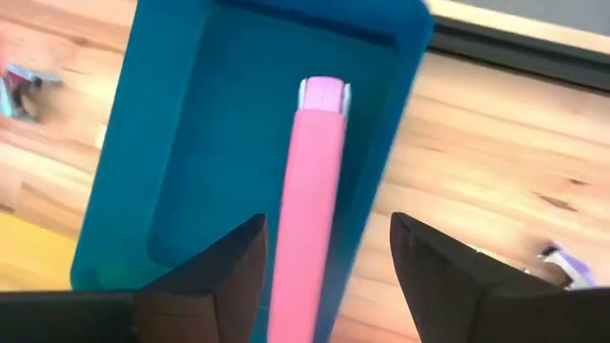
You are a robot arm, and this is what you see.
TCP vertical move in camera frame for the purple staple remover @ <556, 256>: Down.
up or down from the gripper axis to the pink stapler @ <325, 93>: Up.
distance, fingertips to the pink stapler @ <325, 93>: 0.121 m.
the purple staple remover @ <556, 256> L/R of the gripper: Right.
